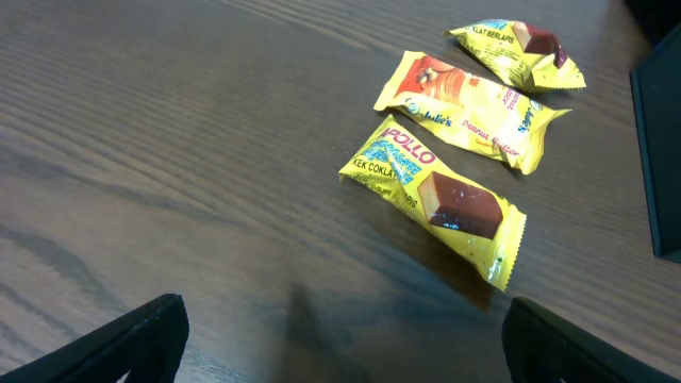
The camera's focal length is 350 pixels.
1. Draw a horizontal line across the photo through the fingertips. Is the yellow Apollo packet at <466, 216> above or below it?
Above
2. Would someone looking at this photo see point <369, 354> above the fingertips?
No
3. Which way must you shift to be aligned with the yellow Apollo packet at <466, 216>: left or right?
Right
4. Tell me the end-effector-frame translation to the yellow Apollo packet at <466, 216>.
Right by 6.7 cm; down by 2.2 cm; forward by 9.1 cm
